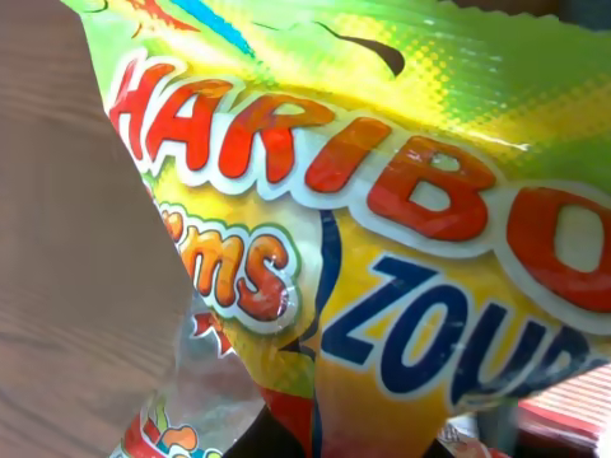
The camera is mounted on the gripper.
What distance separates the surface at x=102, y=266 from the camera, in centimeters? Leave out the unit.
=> 34.2
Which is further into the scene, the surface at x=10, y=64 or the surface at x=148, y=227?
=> surface at x=10, y=64
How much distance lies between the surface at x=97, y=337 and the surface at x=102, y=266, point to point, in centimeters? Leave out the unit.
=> 5.8
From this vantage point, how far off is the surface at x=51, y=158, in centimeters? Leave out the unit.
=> 36.1
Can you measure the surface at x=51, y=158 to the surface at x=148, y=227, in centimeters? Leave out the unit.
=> 11.5
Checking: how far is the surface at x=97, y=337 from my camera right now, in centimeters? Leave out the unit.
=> 34.3
